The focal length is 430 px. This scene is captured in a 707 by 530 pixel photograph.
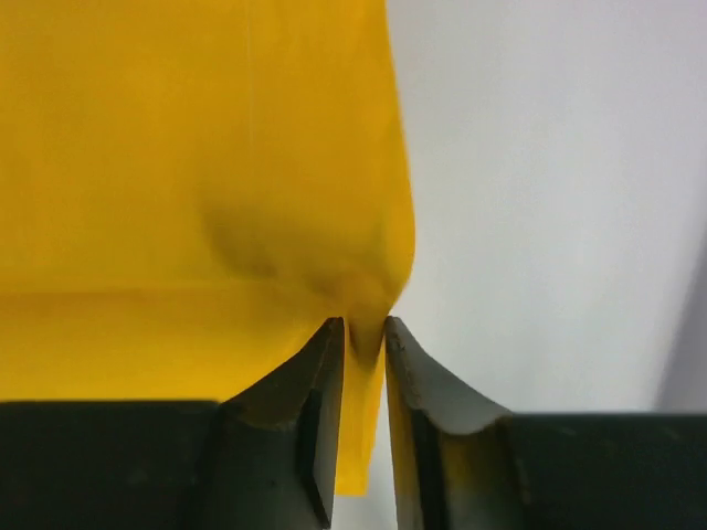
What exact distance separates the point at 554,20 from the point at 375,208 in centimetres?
15.3

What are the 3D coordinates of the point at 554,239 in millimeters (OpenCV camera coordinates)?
(130, -18, 286)

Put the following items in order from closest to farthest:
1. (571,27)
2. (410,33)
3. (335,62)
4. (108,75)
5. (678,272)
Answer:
(108,75) → (335,62) → (410,33) → (571,27) → (678,272)

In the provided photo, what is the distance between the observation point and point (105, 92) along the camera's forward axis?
13.4 centimetres

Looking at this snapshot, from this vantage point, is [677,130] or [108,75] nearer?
[108,75]

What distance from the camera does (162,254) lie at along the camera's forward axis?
0.15 meters

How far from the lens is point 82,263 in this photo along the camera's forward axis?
0.470 ft

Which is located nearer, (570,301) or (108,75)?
(108,75)

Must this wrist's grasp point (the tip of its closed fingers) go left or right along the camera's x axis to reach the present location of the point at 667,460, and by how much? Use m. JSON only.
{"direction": "right", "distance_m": 0.021}

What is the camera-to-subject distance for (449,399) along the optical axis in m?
0.07

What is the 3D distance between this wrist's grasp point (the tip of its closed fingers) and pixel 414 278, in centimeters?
9.6

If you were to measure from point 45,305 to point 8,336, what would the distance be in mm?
16

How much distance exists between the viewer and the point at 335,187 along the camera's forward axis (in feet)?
0.53

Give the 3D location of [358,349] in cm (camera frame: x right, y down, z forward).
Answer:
(0.0, 2.9, 14.7)

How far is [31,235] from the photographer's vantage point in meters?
0.14

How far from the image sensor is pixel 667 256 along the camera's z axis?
0.38 metres

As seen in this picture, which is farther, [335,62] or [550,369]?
[550,369]

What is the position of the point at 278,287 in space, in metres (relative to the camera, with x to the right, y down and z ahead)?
(-0.030, 0.008, 0.162)

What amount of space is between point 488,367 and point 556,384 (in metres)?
0.10

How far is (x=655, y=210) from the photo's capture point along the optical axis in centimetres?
34.2

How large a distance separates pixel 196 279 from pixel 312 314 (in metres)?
0.04

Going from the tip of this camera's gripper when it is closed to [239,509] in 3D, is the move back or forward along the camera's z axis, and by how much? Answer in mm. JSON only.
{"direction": "back", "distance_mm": 110}

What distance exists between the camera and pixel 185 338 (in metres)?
0.16

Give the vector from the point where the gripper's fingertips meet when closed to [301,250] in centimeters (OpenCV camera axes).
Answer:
(-2.2, -2.5, 1.0)

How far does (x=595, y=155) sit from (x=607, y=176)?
2.3 centimetres

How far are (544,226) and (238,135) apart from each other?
20.7 centimetres

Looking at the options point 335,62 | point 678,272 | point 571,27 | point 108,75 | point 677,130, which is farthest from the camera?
point 678,272
